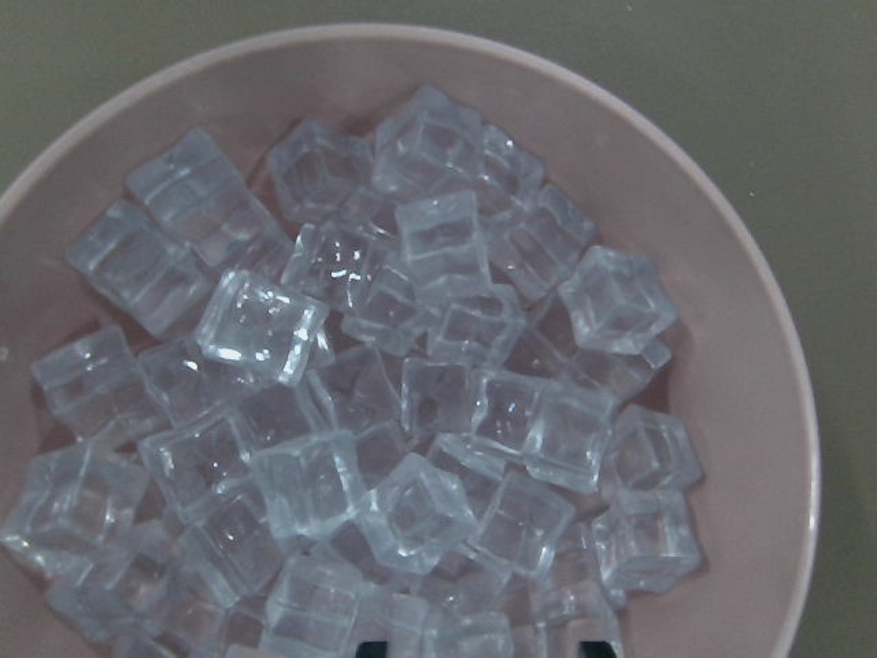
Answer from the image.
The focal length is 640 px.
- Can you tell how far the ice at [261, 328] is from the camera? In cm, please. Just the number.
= 16.7
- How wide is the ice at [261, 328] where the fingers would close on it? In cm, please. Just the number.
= 2.9
